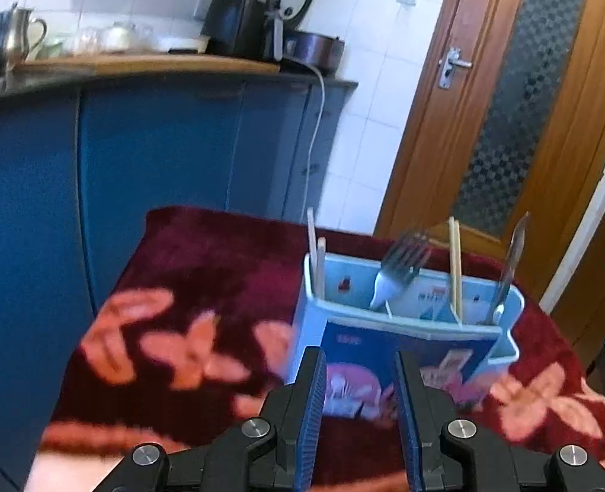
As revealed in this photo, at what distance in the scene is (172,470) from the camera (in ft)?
0.225

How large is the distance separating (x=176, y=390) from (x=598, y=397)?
466mm

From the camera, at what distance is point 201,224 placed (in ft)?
1.652

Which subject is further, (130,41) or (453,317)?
(130,41)

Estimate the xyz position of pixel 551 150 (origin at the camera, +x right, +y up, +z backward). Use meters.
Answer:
(0.994, 0.408, -1.200)

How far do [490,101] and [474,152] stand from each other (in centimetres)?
22.9

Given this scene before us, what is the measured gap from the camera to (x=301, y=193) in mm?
1495

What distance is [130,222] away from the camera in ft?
2.249

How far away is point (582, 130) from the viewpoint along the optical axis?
1104mm

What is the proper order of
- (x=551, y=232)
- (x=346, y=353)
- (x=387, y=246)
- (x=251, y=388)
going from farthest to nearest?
(x=551, y=232)
(x=387, y=246)
(x=251, y=388)
(x=346, y=353)

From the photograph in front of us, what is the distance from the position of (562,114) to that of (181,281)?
1486 mm

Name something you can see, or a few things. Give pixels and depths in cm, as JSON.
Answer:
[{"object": "wooden door", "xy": [514, 95], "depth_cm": 119.2}, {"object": "worktop", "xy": [182, 285], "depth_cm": 38.3}]

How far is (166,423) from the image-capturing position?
23.7 cm

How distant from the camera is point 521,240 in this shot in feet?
0.897

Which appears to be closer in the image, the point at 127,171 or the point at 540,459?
the point at 540,459

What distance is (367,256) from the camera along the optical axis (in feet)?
1.694

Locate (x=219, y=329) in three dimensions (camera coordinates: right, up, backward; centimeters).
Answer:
(-8.0, -7.8, -33.7)

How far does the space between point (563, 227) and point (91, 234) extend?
1.648 metres
